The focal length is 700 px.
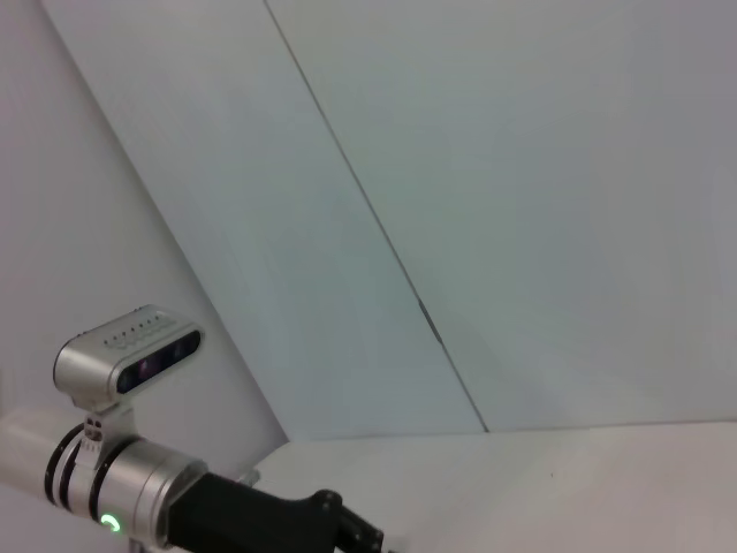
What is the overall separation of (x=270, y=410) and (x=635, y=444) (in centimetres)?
58.8

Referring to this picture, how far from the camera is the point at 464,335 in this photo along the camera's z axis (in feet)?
2.289

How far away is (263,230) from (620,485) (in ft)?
1.563

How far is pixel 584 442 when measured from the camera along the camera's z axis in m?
0.641

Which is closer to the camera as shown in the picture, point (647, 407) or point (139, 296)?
point (647, 407)

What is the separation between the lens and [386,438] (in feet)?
2.799

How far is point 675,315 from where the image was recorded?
55.1 cm

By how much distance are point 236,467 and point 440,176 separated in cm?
58.9

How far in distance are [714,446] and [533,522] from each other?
15.3 cm

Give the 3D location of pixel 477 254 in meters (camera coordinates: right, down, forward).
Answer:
(0.093, -0.022, 0.643)

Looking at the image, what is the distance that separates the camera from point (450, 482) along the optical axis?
0.686 meters

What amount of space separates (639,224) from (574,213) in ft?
0.170

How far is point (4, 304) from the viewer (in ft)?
2.919

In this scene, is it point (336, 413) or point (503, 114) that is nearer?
point (503, 114)

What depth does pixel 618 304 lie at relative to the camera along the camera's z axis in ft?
1.893

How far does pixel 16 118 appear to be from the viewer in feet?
3.068

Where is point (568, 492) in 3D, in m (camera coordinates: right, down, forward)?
(0.159, 0.177, 0.581)

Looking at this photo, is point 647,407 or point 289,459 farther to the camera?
point 289,459

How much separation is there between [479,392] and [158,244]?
0.534 m

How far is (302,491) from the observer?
826 millimetres

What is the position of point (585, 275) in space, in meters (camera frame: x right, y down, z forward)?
(0.175, -0.002, 0.585)
